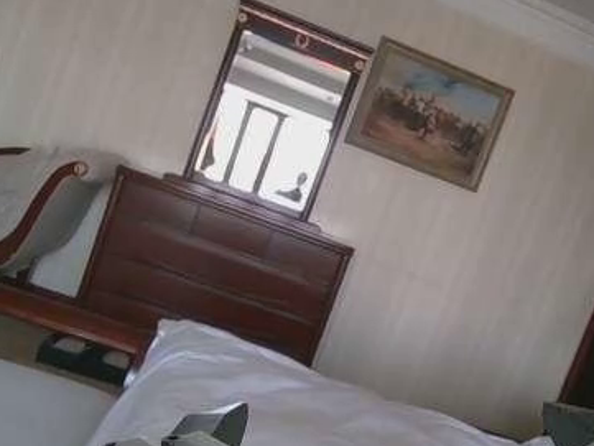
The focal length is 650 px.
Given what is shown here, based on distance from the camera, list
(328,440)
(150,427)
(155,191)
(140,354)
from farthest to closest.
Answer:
(155,191), (140,354), (328,440), (150,427)

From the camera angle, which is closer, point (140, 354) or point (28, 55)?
point (140, 354)

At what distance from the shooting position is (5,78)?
345.2 cm

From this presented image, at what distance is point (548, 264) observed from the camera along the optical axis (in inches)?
143.45

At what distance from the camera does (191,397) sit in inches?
48.55

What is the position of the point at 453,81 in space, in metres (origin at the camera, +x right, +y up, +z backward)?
(0.864, 0.771, -3.554)

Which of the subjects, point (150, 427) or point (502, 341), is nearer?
point (150, 427)

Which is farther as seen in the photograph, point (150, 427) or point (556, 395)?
point (556, 395)

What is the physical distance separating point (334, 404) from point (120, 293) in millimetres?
1887

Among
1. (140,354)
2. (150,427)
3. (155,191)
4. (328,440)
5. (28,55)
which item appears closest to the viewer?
(150,427)

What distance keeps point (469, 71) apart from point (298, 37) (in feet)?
3.12

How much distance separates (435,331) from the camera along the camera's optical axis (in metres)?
3.65

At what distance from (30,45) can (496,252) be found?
2.68 m

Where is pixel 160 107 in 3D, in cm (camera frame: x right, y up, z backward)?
(-69.3, 58.7, -349.7)

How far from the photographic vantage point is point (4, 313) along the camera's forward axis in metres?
1.61

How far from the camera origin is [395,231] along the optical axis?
360.0 cm

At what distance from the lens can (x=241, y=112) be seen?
3.48 meters

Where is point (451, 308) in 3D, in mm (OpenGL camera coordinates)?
(892, -495, -3641)

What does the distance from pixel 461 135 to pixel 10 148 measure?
2342 millimetres

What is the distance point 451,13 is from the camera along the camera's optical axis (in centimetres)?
353.8

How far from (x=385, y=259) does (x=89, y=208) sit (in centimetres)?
157.2

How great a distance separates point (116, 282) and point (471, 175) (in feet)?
6.42

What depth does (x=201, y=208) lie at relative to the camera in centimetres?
309.2
